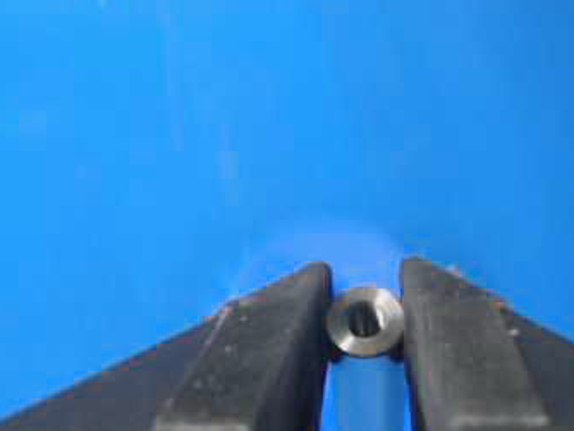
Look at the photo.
Does the camera see pixel x=14, y=45 from a shorter distance than the shaft at x=365, y=320? Answer yes or no.
no
Which of pixel x=0, y=230 and pixel x=19, y=18 is at the front, depth-wise?
pixel x=0, y=230
Is pixel x=435, y=297 at less than 18 centimetres from the camera? Answer yes or no.
yes
